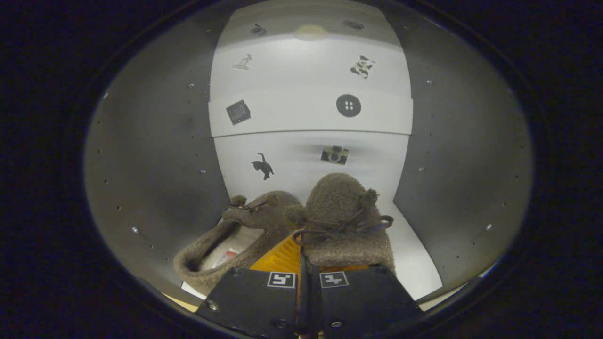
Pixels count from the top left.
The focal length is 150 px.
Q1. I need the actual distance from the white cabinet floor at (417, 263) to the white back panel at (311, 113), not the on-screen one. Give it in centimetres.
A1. around 30.5 centimetres

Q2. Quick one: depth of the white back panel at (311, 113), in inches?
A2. around 8.4 inches

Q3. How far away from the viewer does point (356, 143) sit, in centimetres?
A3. around 23.5 centimetres

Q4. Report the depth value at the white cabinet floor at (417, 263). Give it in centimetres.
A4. around 14.2 centimetres

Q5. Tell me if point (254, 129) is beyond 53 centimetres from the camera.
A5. no

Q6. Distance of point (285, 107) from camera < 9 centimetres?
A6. no

